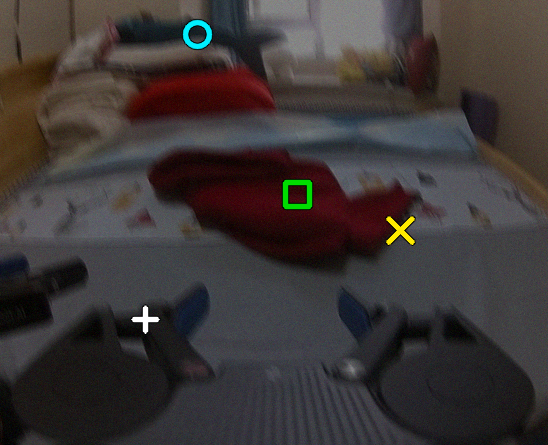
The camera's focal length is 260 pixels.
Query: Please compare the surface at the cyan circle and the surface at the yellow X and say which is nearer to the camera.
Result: I'd say the surface at the yellow X.
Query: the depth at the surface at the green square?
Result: 0.511 m, roughly.
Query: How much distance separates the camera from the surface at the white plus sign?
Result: The camera is 0.079 m from the surface at the white plus sign.
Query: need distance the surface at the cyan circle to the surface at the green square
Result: 0.944 m
